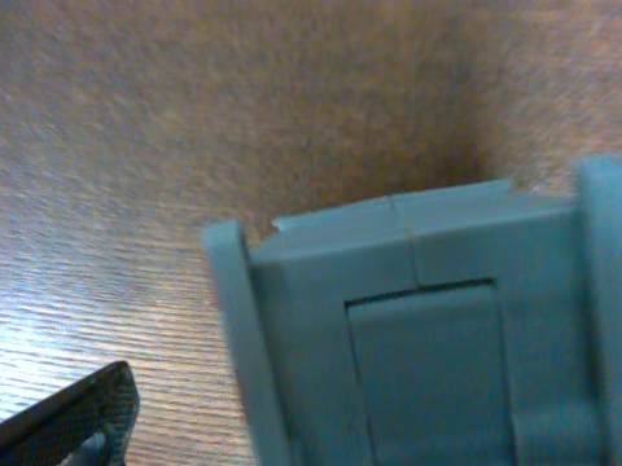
Prompt: How far is point (232,56) to point (167,308)? (in cm) No need to be exact.
Response: 7 centimetres

Prompt: How much distance separates the camera from point (95,190)? (in cm) No need to be exact.
Response: 12 centimetres

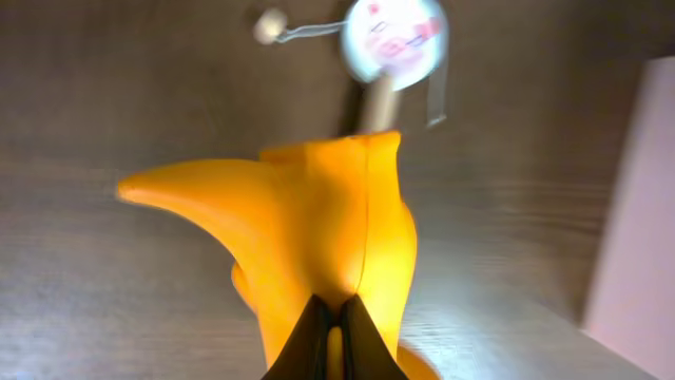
Prompt: How far is point (655,45) to point (423,17)? (in cm) No need to be exact.
Response: 17 centimetres

Prompt: How much distance separates the camera from point (247,193)? (in cm) No need to be exact.
Response: 9 centimetres

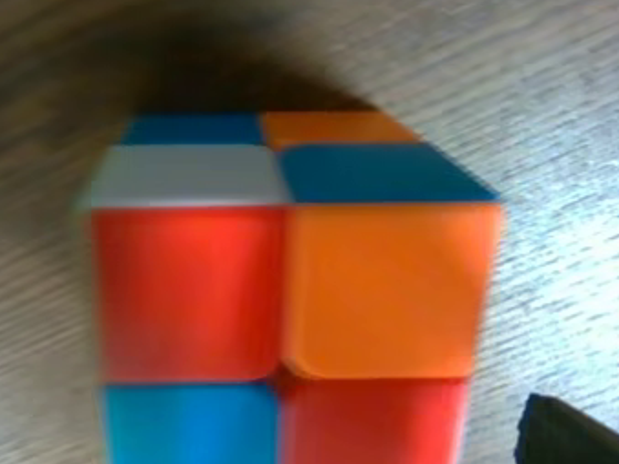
Prompt: How far is point (192,410) to point (130,360)? (in cm) No need to be exact.
Response: 1 centimetre

Prompt: How much distance separates the camera from point (130,360)? (in cm) No need to be exact.
Response: 7 centimetres

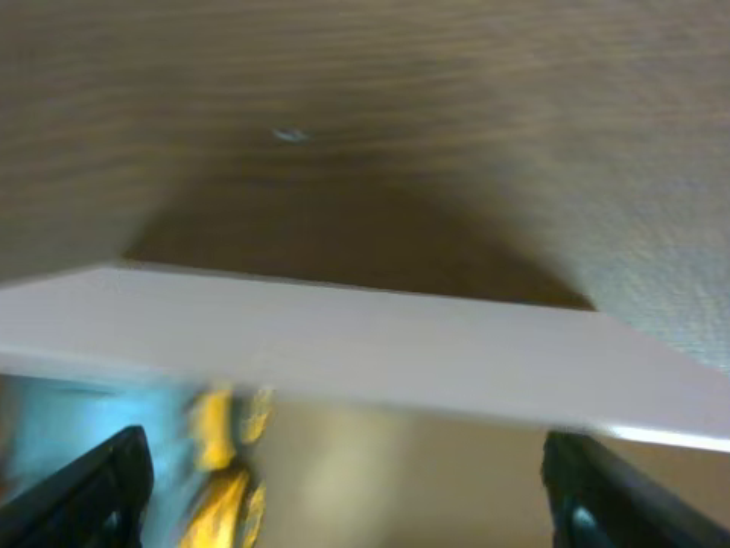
Prompt: How far is point (133,308) to point (528,206)? (in cm) No need to be exact.
Response: 13 centimetres

Prompt: How much distance separates the camera from point (157,197)? (in cm) No need to be exact.
Response: 18 centimetres

